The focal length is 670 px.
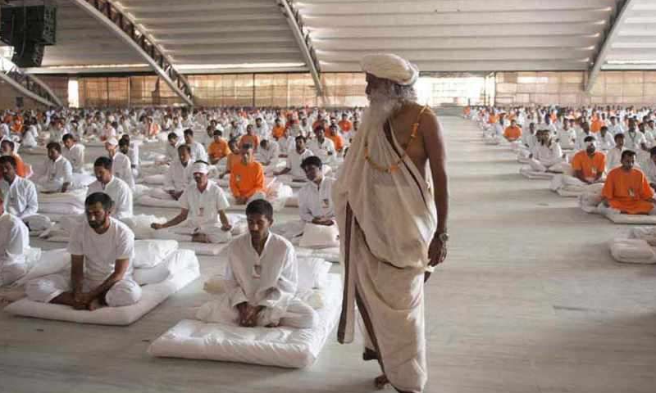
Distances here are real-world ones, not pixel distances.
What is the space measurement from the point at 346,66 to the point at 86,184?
25.2 meters

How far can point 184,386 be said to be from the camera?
141 inches

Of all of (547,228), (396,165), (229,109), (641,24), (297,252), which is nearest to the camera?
(396,165)

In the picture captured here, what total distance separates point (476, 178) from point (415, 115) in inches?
385

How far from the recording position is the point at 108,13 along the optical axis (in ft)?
95.9

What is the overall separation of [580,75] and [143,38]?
72.1 feet

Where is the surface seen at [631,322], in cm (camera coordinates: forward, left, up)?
(461, -203, -85)

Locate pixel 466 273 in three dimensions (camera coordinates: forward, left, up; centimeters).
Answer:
(594, -121, -67)

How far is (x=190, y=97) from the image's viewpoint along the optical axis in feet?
126

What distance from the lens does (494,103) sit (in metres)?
37.1

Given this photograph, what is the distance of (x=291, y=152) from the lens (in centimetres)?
1231

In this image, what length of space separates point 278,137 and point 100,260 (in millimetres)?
13460

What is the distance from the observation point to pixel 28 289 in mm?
4743

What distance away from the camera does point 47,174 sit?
32.0 feet

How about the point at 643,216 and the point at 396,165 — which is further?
the point at 643,216

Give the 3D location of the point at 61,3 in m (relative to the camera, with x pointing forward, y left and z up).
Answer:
(28.02, 11.27, 8.18)

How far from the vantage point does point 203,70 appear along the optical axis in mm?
36190

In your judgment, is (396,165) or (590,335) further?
(590,335)

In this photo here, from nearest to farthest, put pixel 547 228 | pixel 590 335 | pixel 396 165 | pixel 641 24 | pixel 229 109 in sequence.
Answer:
1. pixel 396 165
2. pixel 590 335
3. pixel 547 228
4. pixel 641 24
5. pixel 229 109

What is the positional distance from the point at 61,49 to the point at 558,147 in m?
29.4

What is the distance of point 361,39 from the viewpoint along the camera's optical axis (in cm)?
3127

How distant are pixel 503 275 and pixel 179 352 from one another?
10.1 ft

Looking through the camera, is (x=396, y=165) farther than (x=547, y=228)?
No
